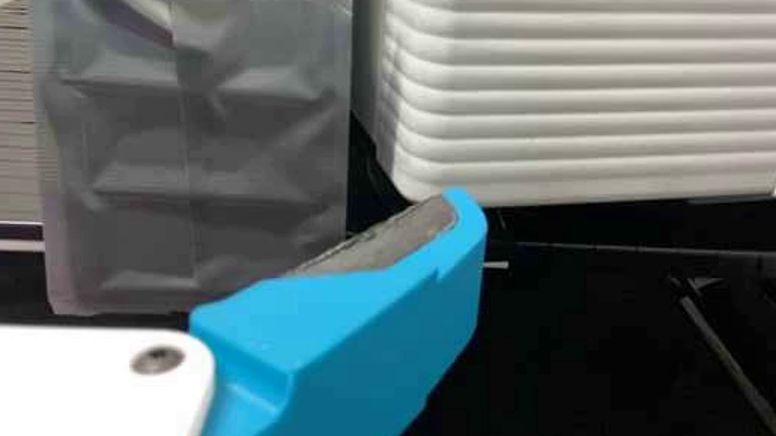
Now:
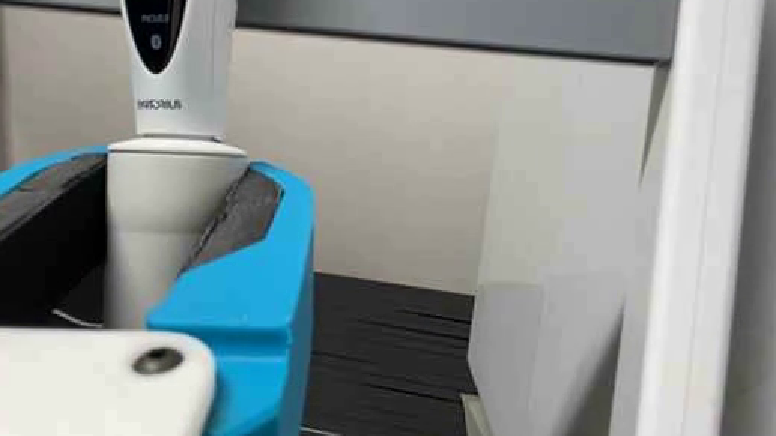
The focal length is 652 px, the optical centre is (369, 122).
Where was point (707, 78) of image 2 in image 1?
out of view
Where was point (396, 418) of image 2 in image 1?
hidden
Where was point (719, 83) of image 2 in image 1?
out of view
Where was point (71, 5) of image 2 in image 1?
out of view
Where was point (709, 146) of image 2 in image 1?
out of view
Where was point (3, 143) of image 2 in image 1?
out of view
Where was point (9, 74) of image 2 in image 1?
out of view
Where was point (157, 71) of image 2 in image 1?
out of view
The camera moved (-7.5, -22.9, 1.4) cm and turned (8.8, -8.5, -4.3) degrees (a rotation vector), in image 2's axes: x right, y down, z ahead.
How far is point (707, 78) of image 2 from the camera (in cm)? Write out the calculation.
In image 1: out of view, so can't triangulate
Estimated depth ≈ 17.3 cm
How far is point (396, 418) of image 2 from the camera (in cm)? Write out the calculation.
In image 1: hidden, so can't triangulate
Estimated depth ≈ 52.2 cm
